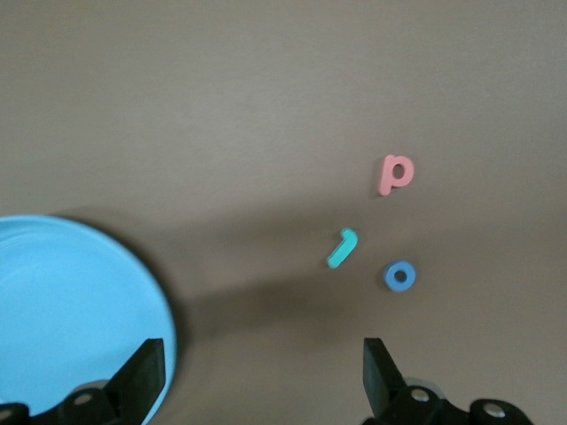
Give me the fingertip distance to the blue plate at (72, 302).
[A] 147.2 cm
[B] 19.2 cm
[C] 37.9 cm
[D] 74.7 cm

B

